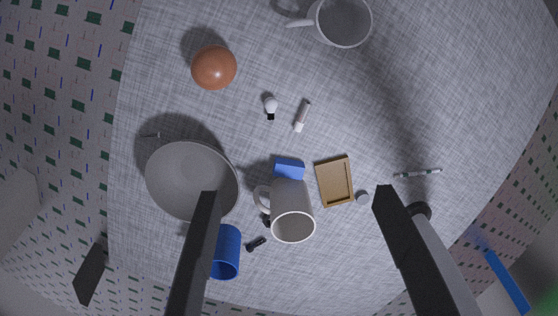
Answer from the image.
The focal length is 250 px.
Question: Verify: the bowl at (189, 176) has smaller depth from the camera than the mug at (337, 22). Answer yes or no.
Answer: no

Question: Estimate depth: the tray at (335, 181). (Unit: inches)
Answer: Maybe 18.7 inches.

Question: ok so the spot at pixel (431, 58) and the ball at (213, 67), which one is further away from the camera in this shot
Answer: The more distant is the spot at pixel (431, 58).

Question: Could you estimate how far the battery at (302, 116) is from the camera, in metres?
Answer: I'd estimate 0.398 metres.

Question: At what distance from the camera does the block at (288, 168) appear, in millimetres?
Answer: The depth is 433 millimetres.

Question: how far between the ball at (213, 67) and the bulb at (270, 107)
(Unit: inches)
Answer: Best guess: 4.4 inches.

